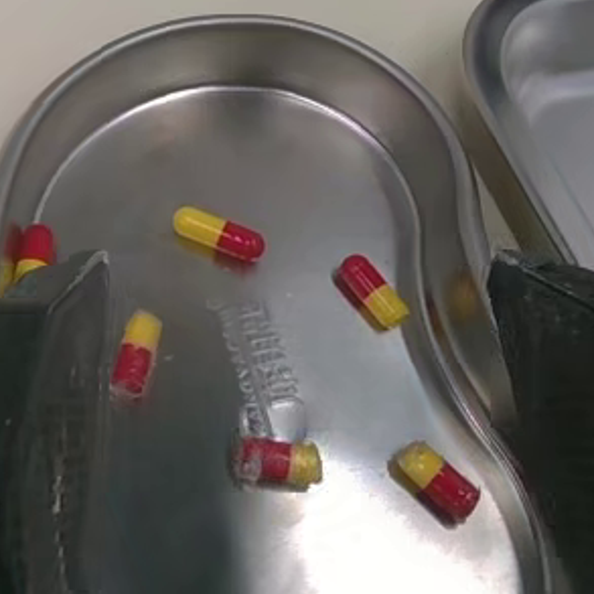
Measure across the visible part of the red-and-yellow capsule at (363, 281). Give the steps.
True size ≈ 1.9 cm
Edges: (343, 260), (400, 320)
Size in the image = sqrt((400 - 343)^2 + (320 - 260)^2) = 83 px
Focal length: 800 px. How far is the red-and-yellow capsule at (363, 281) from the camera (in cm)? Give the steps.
Distance from the camera = focal length * true size / size in the image = 800 * 1.9 / 83 = 18.3 cm
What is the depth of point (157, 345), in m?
0.174
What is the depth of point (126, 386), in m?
0.166
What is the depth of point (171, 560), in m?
0.152
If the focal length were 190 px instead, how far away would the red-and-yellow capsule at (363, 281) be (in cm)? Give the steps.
Distance from the camera = focal length * true size / size in the image = 190 * 1.9 / 83 = 4.3 cm
